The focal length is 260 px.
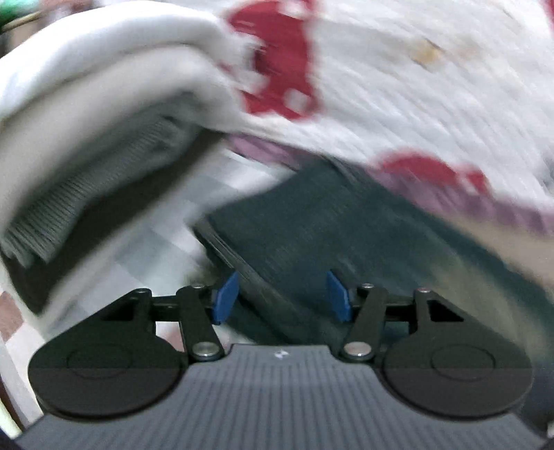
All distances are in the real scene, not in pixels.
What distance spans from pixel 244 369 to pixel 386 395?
33 mm

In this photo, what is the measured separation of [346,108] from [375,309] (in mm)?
355

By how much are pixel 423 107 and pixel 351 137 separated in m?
0.12

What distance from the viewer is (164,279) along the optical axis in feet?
0.73

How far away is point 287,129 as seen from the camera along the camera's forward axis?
1.348 feet

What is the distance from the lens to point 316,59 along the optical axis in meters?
0.34

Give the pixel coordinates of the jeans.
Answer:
(329,225)

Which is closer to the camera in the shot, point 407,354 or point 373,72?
point 407,354

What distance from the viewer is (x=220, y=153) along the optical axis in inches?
14.50

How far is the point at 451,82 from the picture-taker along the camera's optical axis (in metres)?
0.27

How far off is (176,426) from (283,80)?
1.436 ft

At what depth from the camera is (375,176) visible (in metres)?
0.39

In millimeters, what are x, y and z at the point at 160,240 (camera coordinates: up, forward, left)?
(-23, 255, 128)

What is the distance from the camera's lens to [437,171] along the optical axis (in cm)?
34.3

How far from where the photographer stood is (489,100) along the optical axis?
9.89 inches

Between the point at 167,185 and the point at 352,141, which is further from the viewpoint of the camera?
the point at 352,141

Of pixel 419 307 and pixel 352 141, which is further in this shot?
pixel 352 141

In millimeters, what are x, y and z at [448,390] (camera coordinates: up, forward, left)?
(-39, 39, -38)
